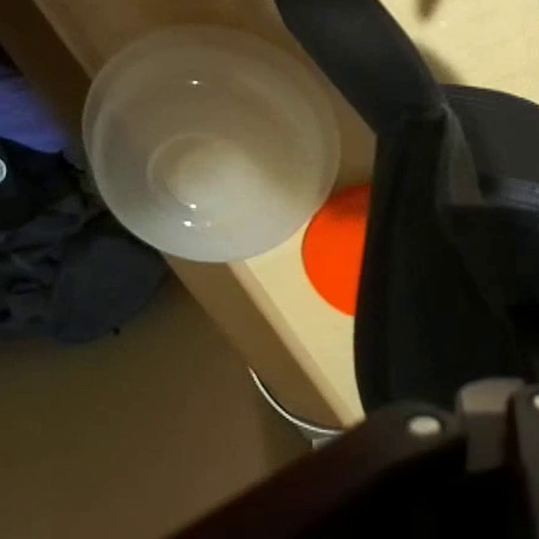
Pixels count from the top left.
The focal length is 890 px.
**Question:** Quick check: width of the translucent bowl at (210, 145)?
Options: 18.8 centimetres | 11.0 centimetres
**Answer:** 18.8 centimetres

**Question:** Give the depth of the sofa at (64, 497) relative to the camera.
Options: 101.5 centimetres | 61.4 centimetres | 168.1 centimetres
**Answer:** 101.5 centimetres

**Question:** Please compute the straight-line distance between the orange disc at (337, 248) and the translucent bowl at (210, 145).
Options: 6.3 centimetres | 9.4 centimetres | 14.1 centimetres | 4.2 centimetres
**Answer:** 14.1 centimetres

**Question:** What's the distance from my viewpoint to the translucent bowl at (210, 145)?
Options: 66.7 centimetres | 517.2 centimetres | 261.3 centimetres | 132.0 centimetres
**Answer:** 66.7 centimetres

